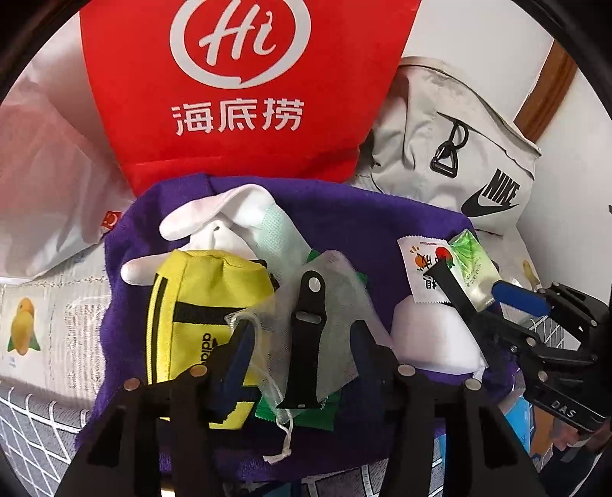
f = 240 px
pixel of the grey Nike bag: [459, 161]
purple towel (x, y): [344, 213]
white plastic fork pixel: Not in frame
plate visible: N
